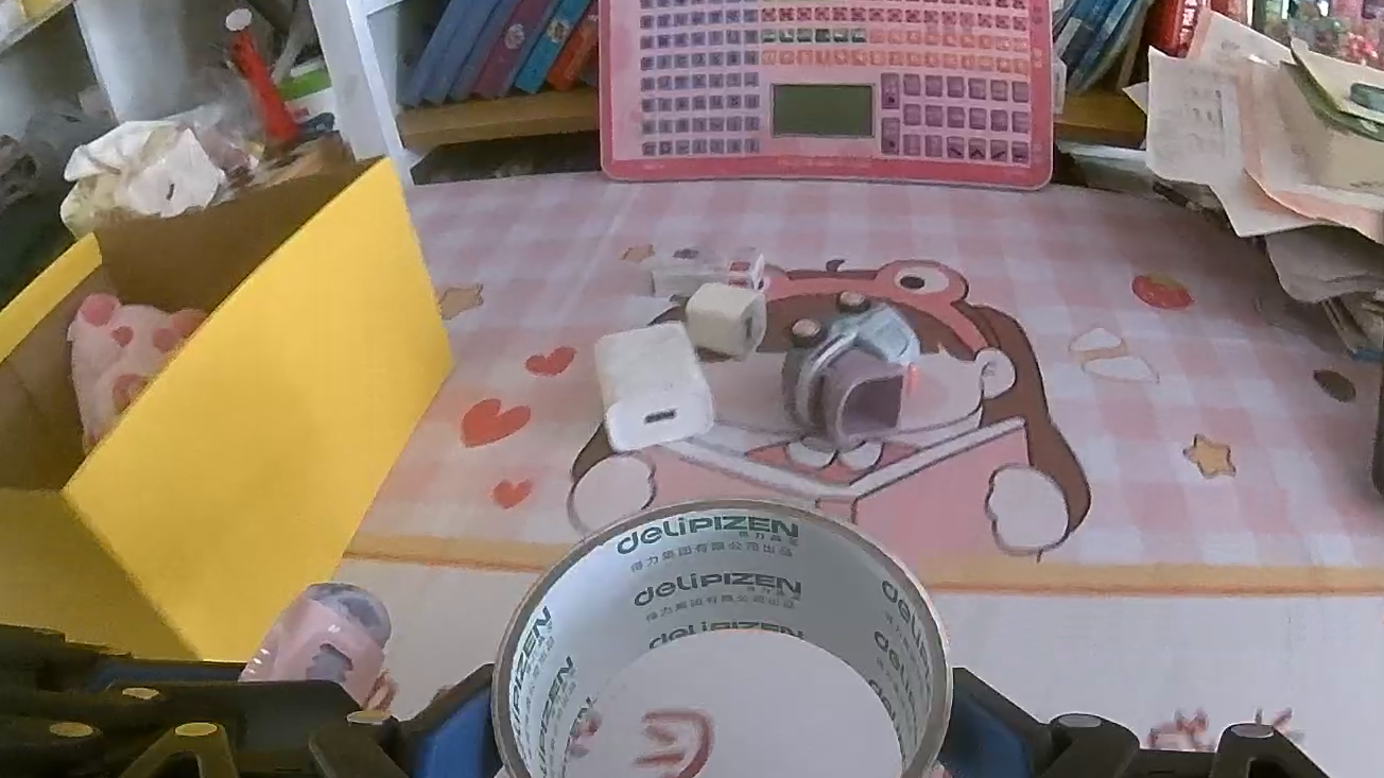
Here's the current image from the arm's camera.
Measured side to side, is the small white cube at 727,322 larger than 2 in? No
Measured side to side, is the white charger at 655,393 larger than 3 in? No
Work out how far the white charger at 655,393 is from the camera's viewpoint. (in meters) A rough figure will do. 0.32 m
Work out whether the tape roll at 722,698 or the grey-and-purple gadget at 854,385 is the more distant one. The grey-and-purple gadget
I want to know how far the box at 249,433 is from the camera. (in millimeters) 246 mm
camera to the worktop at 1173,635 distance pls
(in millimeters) 243 mm
